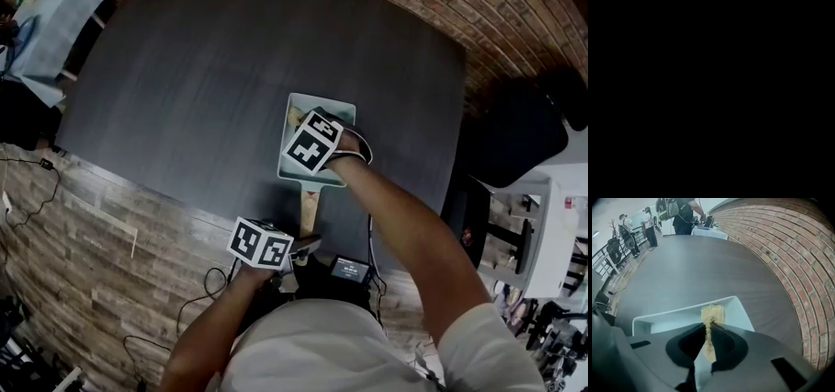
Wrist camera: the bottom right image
How far does the camera sit from the pan @ 679,316 in cm? 10.3 centimetres
The pan @ 679,316 from the tan scrubber @ 711,314, distance in cm? 6.0 centimetres
If I'm looking through this camera, how far away is the tan scrubber @ 711,314 in cm? 11.7 centimetres
The point at 673,289 or the point at 657,249, which one's closer? The point at 673,289
At what distance from the camera does the point at 653,303 appear in cm? 11.2 centimetres
distance from camera to the point at 661,304 in cm? 11.7 centimetres
please estimate depth for the point at 699,281
[cm] 17.3 centimetres
How much distance separates the camera from the point at 692,243 in cm? 30.8 centimetres
